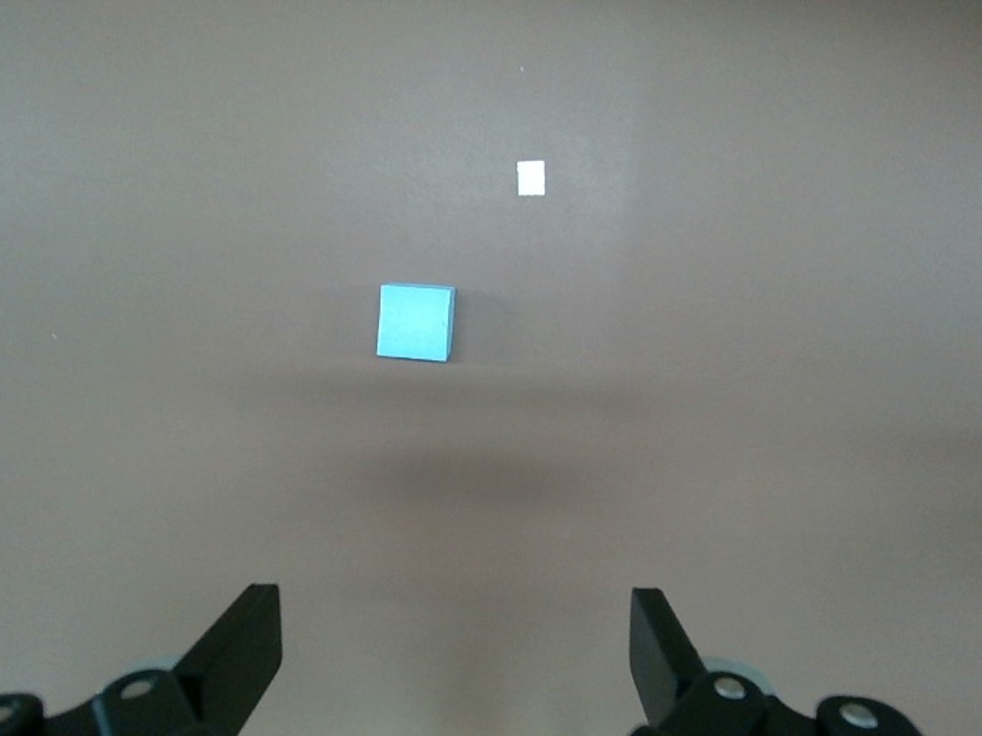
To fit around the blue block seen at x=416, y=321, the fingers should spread 6.4cm.
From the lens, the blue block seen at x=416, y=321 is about 51.3cm away.
